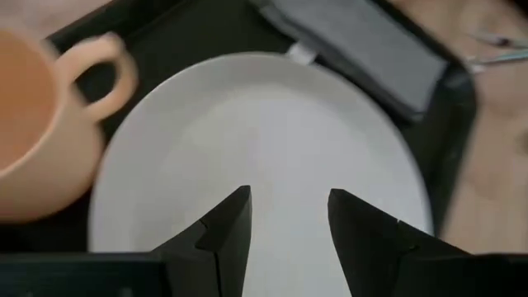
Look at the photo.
Q: To back off from the mug at column 33, row 124, should the gripper head right or left in the camera's view?
A: Right
Q: Taking leftward in the camera view as positive, is the sideways position of the mug at column 33, row 124 minus that of the gripper positive or negative?
A: Positive
